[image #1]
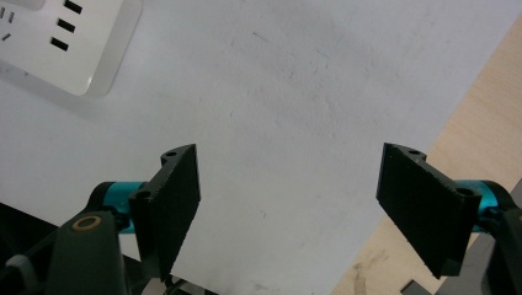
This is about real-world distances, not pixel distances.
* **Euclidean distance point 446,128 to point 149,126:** 10.5 in.
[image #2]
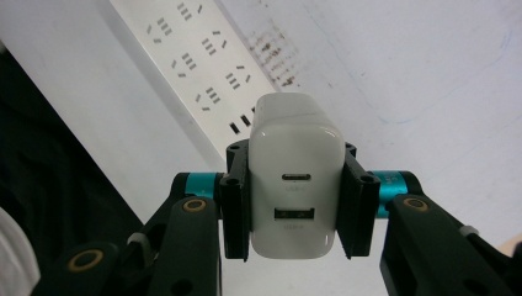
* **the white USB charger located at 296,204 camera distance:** 3.4 in.
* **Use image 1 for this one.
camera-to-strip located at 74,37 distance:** 7.4 in.
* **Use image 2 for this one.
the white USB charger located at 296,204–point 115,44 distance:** 12.0 in.
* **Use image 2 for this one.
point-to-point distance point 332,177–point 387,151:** 10.2 in.
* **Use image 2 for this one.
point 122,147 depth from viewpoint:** 12.3 in.
